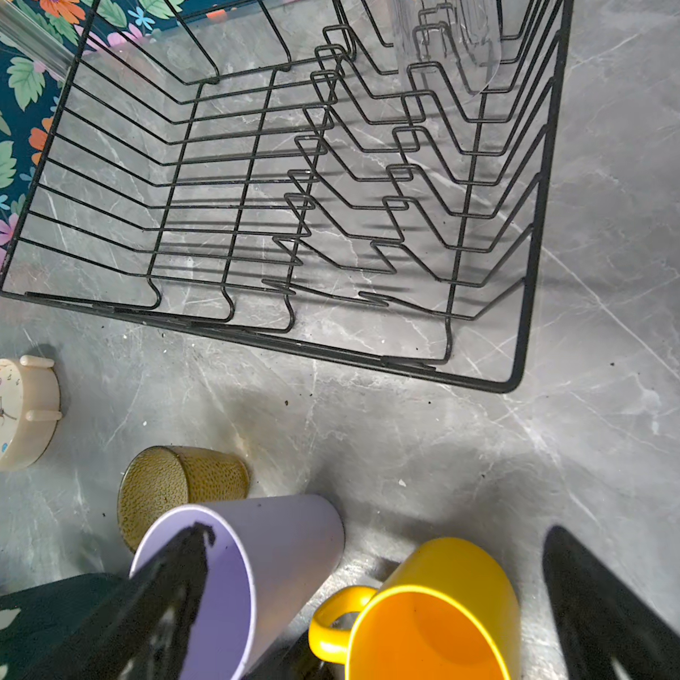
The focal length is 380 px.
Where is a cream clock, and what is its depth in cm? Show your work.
Position in the image: (13, 400)
Edge pixels: (3, 358), (14, 469)
Span in the image = sqrt((14 - 3)**2 + (469 - 358)**2) = 112 px
Actual span ~ 13.0 cm
Depth = focal length * actual span / span in the image = 380 * 13.0 / 112 = 44.1 cm
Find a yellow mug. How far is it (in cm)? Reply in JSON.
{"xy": [436, 627], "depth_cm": 25.8}
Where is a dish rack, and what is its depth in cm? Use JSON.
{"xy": [277, 194], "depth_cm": 39.7}
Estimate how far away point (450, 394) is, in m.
0.294
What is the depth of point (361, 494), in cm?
30.4
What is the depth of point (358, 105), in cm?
36.9
